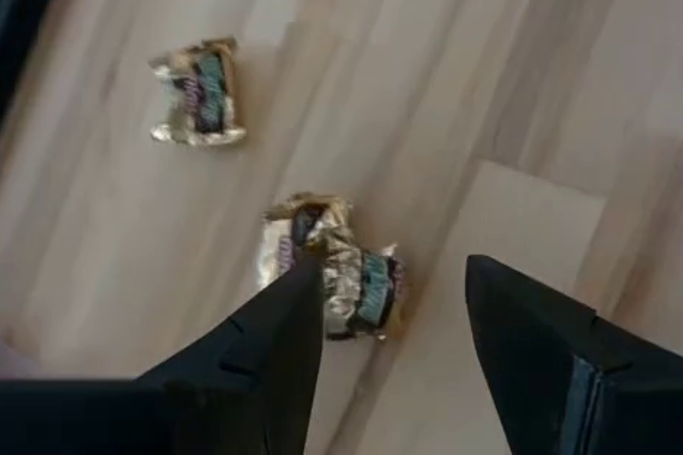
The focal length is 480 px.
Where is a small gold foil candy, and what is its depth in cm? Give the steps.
Location: (193, 69)
Edges: (189, 46), (200, 145)
Size in the image = √((200 - 189)² + (145 - 46)²) = 100 px
True size ≈ 4.1 cm
Distance from the camera = focal length · true size / size in the image = 480 · 4.1 / 100 = 19.7 cm
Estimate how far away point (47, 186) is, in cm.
24.3
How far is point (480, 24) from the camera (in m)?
0.174
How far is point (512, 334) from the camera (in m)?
0.081
